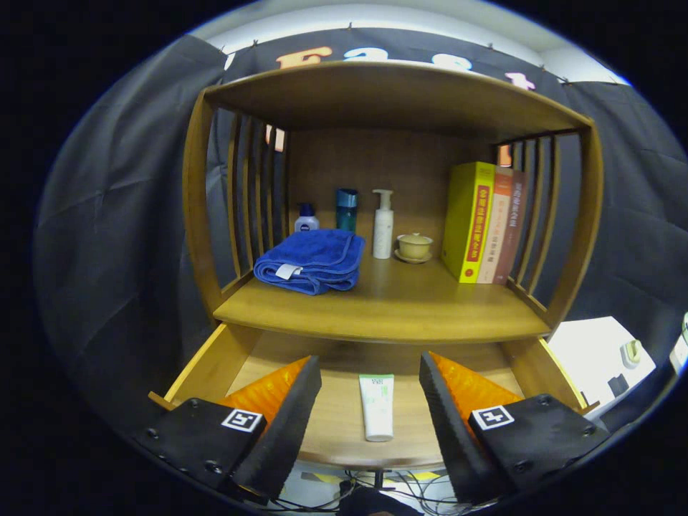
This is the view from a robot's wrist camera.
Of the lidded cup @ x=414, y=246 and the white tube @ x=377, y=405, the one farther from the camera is the lidded cup.
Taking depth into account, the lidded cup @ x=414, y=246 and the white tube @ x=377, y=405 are 15.8 inches apart.
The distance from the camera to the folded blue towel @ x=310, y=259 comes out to 16.2 inches.
